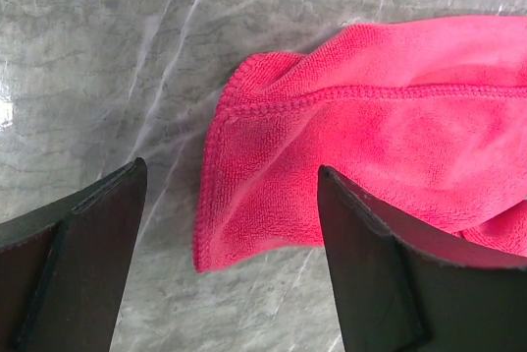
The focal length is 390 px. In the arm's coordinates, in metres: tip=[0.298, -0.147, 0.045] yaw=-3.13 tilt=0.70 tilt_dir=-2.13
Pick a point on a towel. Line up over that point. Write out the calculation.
Towel: pixel (436, 113)
Where the gripper would land: (220, 161)
Error right in the picture ≈ 0.114 m
Error up in the picture ≈ 0.011 m
Picture right, in the arm's axes = (cos(yaw), sin(yaw)) = (cos(-3.13), sin(-3.13)) = (-1.000, -0.012)
Picture up, in the arm's axes = (-sin(yaw), cos(yaw)) = (0.012, -1.000)
Move = error right * picture right + error up * picture up = 0.114 * (-1.000, -0.012) + 0.011 * (0.012, -1.000) = (-0.114, -0.012) m
Goal = tip + move = (0.298, -0.147) + (-0.114, -0.012) = (0.184, -0.159) m
Distance to move = sqrt((-0.114)^2 + (-0.012)^2) = 0.115 m
Lined up before the move (within 0.02 m)? 0.115 >= 0.02, so no
